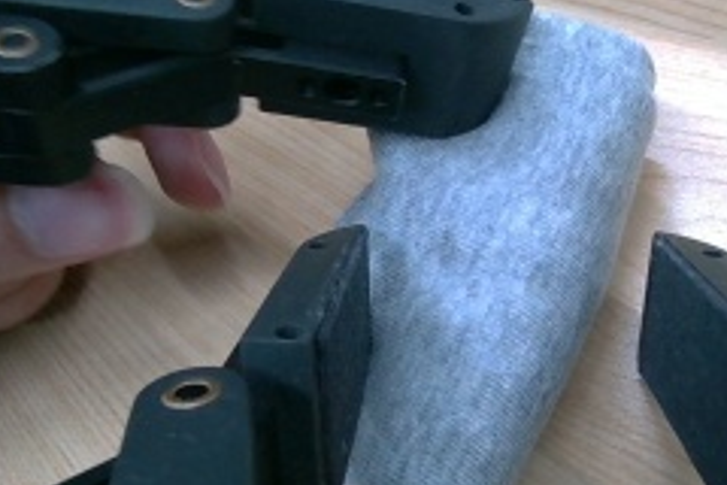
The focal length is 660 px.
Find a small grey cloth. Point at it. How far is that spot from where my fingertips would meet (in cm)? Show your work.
Where the fingertips would meet: pixel (505, 298), depth ≈ 11.2 cm
Small grey cloth: pixel (492, 207), depth ≈ 10.2 cm
Ahead = object depth - fingertip depth = 10.2 - 11.2 = -1.0 cm
Right of the fingertips ≈ -0.3 cm
Down from the fingertips ≈ -1.5 cm
Total distance = √(ahead² + right² + down²) = √((-1.0)² + (-0.3)² + (-1.5)²) = 1.8 cm
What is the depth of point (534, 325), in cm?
8.9
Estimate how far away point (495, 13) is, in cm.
9.4
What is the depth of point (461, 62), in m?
0.096
